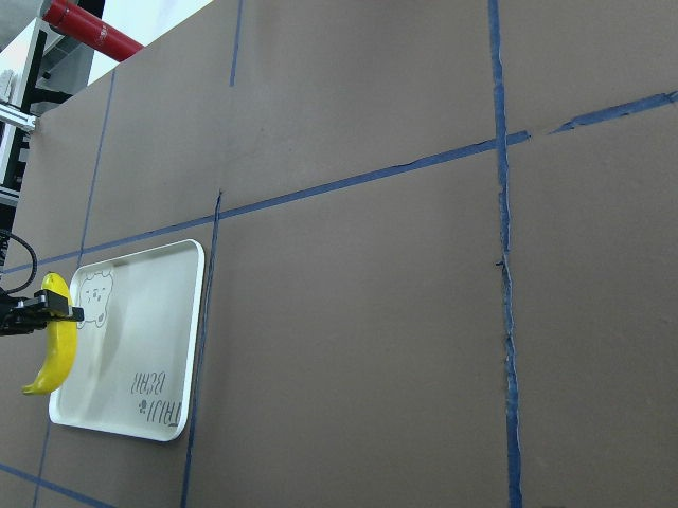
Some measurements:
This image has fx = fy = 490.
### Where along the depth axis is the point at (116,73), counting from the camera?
around 1.011 m

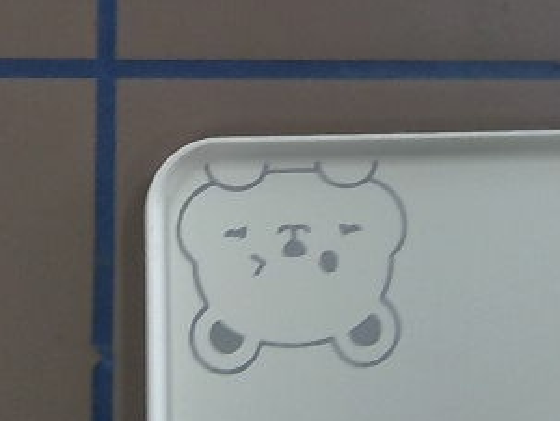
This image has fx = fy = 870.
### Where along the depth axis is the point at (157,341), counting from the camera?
around 0.405 m

